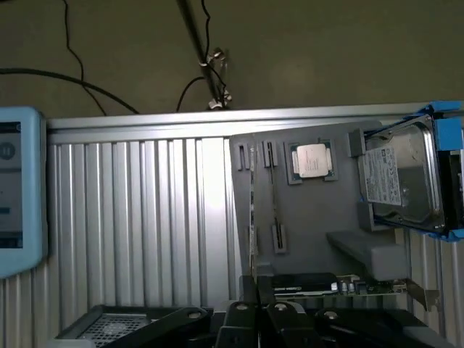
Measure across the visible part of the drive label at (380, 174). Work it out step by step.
Physical size ≈ 6.2 cm
Opposite edges: (377, 148), (384, 203)
Apparent size = √((384 − 377)² + (203 − 148)²) = 55 px
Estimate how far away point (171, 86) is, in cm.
123.1
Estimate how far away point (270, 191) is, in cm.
38.3
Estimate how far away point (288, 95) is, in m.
1.222
